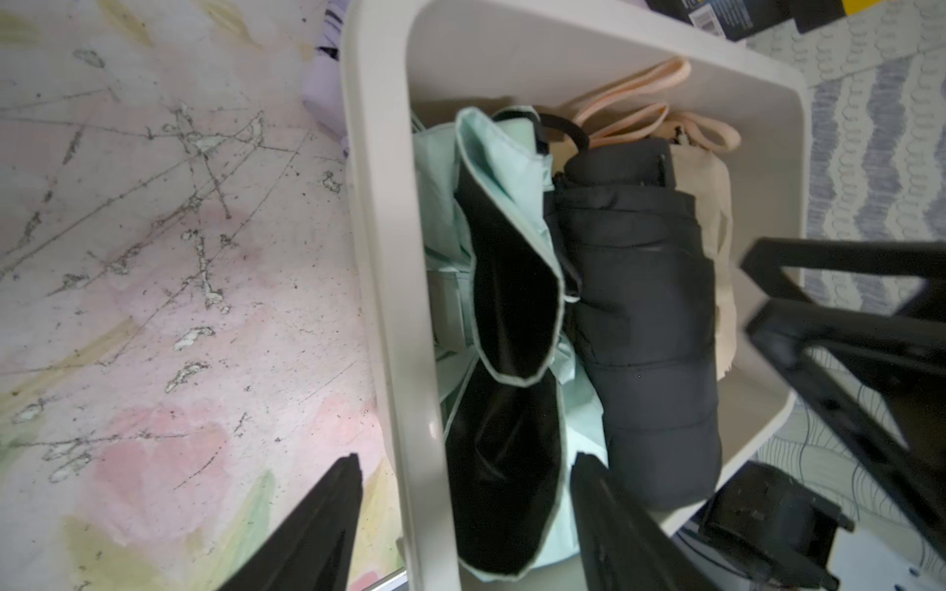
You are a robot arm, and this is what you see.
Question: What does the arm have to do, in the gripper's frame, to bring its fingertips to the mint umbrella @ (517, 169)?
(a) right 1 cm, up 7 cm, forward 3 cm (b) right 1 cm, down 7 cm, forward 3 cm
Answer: a

